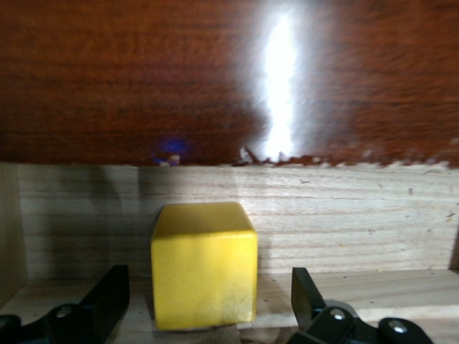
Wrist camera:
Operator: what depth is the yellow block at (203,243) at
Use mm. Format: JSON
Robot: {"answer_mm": 127}
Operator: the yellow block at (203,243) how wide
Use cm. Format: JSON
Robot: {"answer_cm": 4.8}
